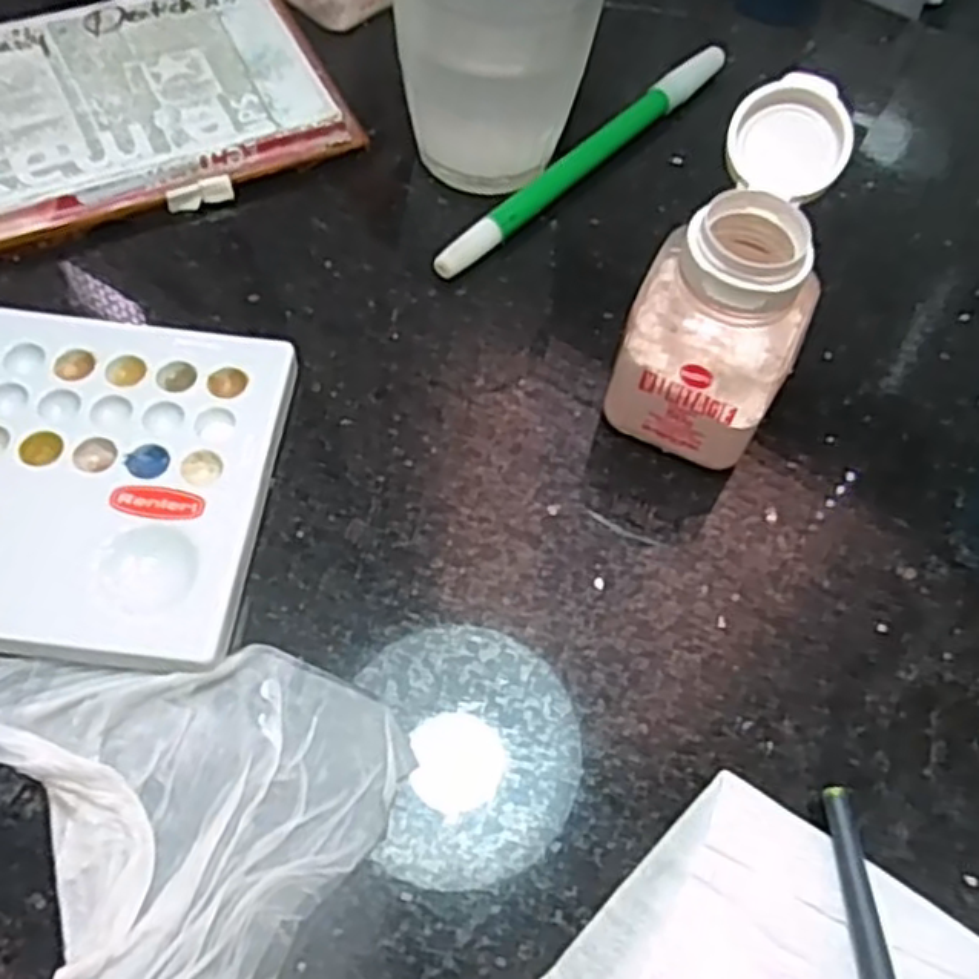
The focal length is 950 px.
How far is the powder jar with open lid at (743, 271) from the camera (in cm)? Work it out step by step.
Edge pixels: (821, 75), (668, 454)
Actual size across the view ≈ 10.6 cm
Apparent size = √((821 − 668)² + (454 − 75)²) = 409 px
Depth = focal length × actual size ÷ apparent size = 950 × 10.6 ÷ 409 = 24.6 cm
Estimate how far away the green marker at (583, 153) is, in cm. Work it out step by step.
Edge pixels: (435, 273), (725, 50)
Actual size across the view ≈ 12.1 cm
Apparent size = √((725 − 435)² + (273 − 50)²) = 366 px
Depth = focal length × actual size ÷ apparent size = 950 × 12.1 ÷ 366 = 31.4 cm
